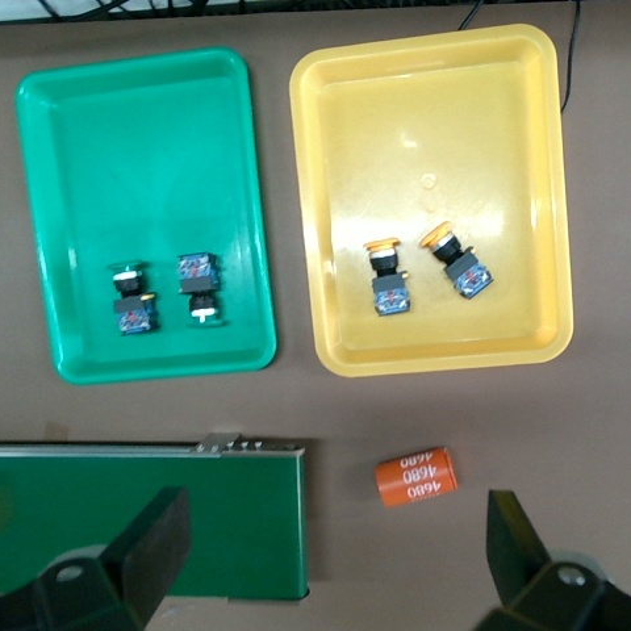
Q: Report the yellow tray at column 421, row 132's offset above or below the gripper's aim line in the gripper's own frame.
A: up by 21.0 cm
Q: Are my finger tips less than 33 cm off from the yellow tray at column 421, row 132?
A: no
